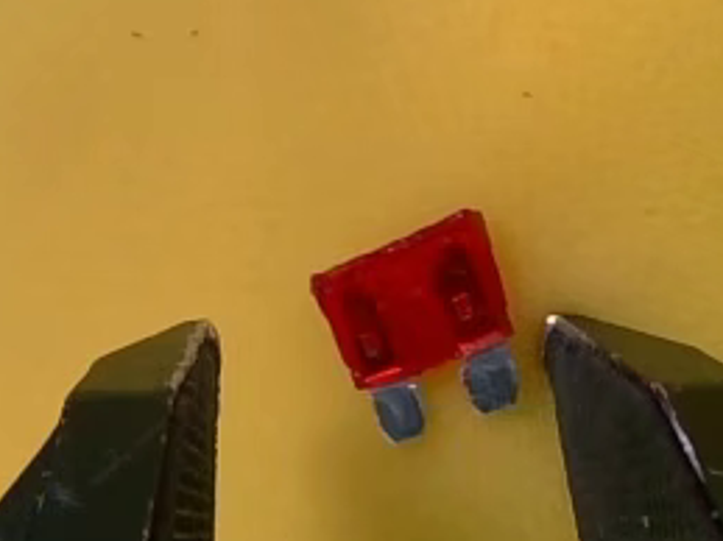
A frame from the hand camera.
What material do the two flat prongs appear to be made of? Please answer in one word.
Metal
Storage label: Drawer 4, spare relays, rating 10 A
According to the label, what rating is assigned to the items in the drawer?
10 A
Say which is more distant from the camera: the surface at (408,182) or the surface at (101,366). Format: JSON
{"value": "surface at (408,182)"}
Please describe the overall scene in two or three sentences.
A red blade fuse with two grey prongs lies on a plain yellow surface marked by a few tiny dark specks. Two dark, tapered gripper jaws enter from the lower left and lower right, with the fuse lying in the gap between them.
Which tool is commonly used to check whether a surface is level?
A spirit level
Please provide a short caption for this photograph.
Red blade fuse between gripper jaws
